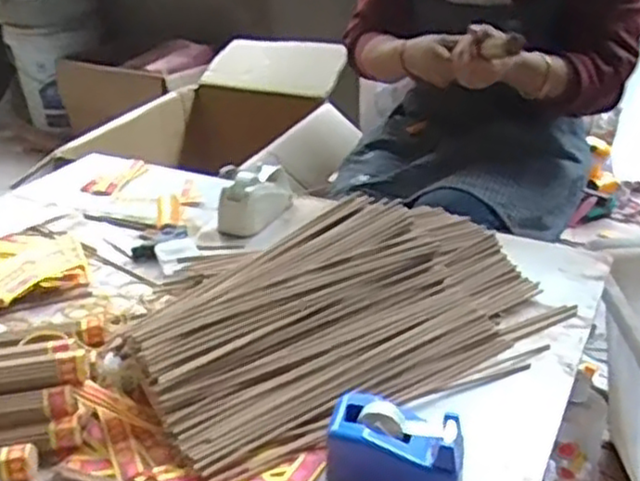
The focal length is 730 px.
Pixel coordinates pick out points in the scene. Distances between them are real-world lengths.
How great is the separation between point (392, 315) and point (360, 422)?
0.538 feet

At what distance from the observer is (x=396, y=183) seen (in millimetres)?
1045

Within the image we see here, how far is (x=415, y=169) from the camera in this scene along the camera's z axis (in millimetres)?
1041

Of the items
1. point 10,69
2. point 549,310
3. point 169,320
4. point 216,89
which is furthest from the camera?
point 10,69

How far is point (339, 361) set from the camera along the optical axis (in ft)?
2.10

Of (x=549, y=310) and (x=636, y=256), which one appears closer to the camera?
(x=549, y=310)

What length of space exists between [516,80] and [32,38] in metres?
1.83

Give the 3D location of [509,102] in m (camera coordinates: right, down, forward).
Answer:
(0.278, -0.202, 1.064)

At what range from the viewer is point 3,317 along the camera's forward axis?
2.461 feet

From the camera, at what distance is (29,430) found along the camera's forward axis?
22.22 inches

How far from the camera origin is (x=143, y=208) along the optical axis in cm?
97.4

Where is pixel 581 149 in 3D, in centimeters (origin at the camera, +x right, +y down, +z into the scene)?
(43.1, -14.9, 119.7)

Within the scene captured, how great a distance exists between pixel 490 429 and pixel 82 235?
56.7 cm

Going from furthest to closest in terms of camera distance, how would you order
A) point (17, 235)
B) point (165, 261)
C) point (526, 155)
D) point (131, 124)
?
point (131, 124) > point (526, 155) > point (17, 235) > point (165, 261)

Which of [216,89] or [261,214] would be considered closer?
[261,214]

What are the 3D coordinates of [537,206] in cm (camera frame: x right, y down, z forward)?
(31.0, -4.8, 103.6)

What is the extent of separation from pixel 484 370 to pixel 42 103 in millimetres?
2109

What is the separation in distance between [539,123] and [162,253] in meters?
0.60

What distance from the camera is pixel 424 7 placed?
1.20m

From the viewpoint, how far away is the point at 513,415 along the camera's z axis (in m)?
0.61

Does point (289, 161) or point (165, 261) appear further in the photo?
point (289, 161)

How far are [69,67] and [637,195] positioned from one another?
1.64m

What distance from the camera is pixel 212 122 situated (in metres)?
1.54
